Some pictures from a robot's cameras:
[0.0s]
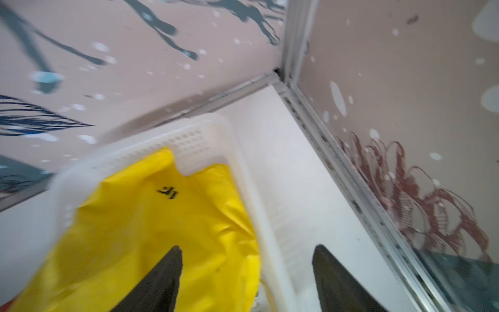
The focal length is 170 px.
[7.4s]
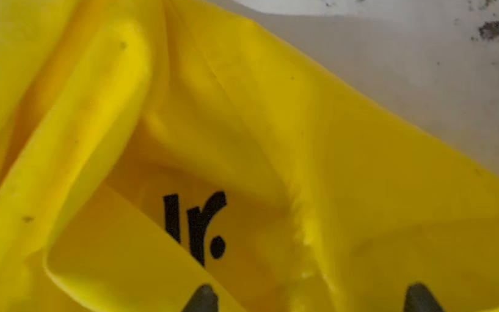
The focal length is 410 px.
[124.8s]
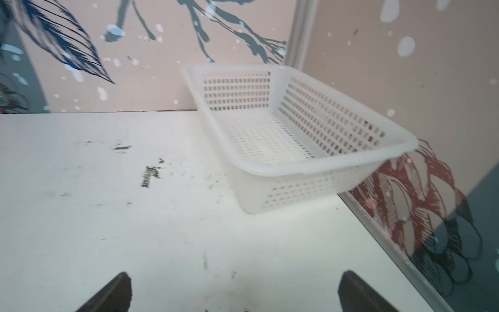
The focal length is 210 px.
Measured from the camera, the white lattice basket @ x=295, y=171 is 20.2 centimeters away.
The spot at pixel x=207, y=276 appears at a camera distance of 21.3 centimeters.
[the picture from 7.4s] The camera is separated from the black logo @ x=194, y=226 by 17.4 centimeters.
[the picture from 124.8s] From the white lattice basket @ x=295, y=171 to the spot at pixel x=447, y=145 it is 20.8 centimeters.
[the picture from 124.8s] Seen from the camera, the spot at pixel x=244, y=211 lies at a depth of 28.8 centimeters.
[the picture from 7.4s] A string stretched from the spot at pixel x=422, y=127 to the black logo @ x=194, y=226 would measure 9.8 centimeters.
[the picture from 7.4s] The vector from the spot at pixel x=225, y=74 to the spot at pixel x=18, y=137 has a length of 7.3 centimeters.
